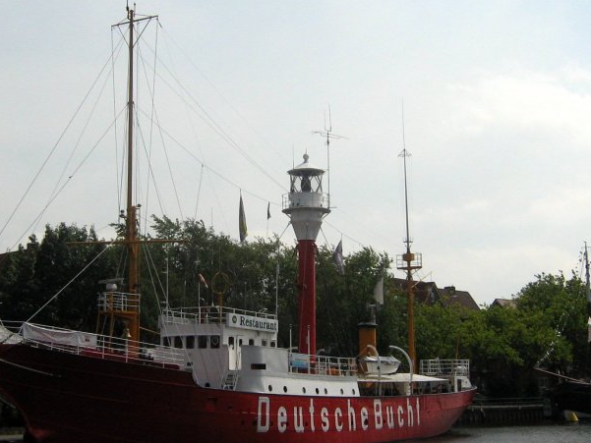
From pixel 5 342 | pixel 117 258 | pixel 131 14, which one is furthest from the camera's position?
pixel 117 258

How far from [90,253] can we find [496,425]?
106 feet

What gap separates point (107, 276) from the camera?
59959mm

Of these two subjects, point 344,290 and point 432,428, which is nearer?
point 432,428

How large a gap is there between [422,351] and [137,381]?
4555 centimetres

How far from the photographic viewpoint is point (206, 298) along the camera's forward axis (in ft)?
218

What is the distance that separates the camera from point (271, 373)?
129 ft

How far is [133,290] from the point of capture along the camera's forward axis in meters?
37.8

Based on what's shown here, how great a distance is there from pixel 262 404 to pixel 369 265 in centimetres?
3918

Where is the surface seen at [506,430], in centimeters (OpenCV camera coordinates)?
(1414, 1401, 5887)

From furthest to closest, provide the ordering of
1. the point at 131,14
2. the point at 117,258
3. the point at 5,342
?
the point at 117,258 > the point at 131,14 > the point at 5,342

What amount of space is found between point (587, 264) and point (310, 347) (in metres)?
41.0

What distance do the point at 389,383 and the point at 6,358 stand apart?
74.9 feet

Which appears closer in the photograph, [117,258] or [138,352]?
[138,352]

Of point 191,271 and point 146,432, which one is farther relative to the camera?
point 191,271

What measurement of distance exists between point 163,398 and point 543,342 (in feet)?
171

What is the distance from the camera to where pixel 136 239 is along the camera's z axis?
128 ft

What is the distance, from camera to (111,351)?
1437 inches

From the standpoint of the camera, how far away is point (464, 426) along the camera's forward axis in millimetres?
64960

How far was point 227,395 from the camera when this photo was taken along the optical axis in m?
36.4

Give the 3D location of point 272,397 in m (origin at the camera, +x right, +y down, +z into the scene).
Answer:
(-0.99, 7.68, 38.39)

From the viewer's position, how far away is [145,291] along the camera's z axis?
6033 centimetres

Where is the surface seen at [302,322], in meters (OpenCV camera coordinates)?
(0.37, 5.39, 46.72)
